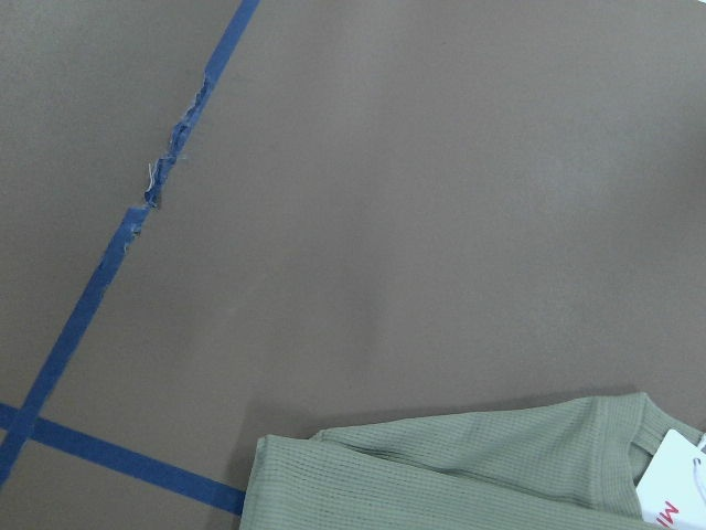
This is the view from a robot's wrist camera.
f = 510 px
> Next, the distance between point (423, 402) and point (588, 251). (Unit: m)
0.130m.
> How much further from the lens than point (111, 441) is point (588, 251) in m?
0.058m.
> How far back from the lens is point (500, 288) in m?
0.279m.
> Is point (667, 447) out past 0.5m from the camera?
No.
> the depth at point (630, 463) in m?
0.258m.
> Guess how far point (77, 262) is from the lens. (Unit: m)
0.255m.
